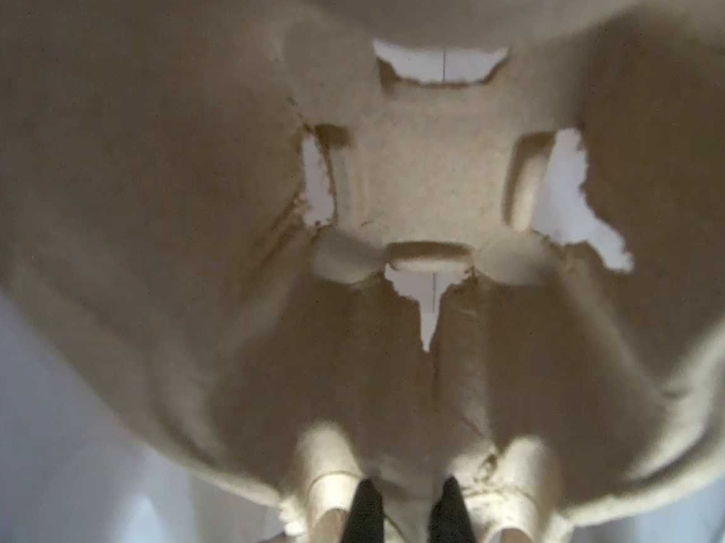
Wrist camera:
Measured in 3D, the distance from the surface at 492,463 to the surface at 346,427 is 3 centimeters.
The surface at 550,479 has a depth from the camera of 9 centimeters.
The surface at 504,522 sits 9 centimeters from the camera.
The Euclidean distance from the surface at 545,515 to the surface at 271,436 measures 6 centimeters.
